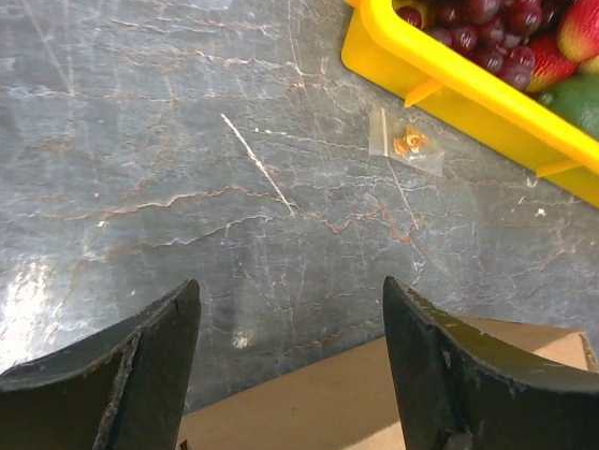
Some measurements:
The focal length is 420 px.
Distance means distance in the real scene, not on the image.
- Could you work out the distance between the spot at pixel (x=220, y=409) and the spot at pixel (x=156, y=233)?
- about 93 mm
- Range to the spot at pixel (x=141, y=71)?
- about 221 mm
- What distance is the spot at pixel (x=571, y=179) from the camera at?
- about 318 mm
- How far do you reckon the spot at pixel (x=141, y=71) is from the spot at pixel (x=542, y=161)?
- about 272 mm
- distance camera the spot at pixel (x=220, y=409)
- about 202 mm
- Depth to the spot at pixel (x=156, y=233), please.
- about 214 mm
